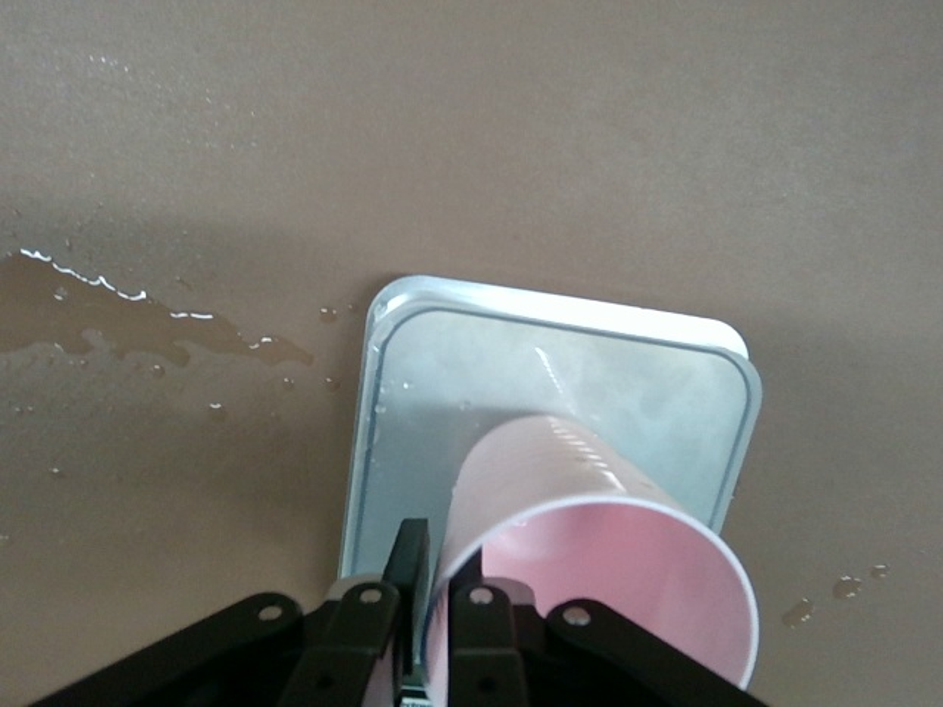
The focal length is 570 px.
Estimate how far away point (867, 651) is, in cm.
28.4
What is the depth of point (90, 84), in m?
0.197
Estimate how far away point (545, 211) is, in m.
0.218
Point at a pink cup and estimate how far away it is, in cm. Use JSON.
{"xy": [565, 519], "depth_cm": 22.2}
